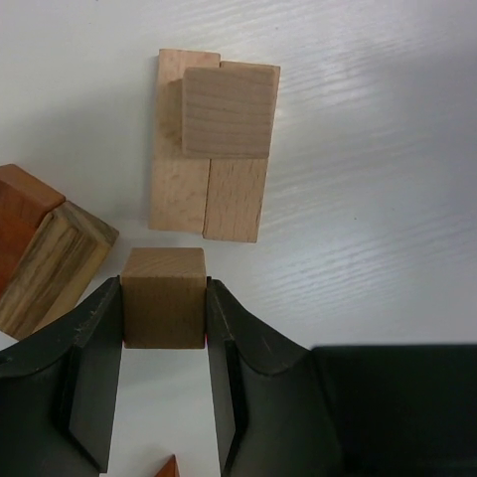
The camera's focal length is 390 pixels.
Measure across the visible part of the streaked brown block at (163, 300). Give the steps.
True size ≈ 3.9 cm
Edges: (163, 248), (163, 348)
Size in pixels = 348 - 248 = 100 px
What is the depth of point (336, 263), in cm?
19.2
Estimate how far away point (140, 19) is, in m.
0.162
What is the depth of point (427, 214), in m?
0.185
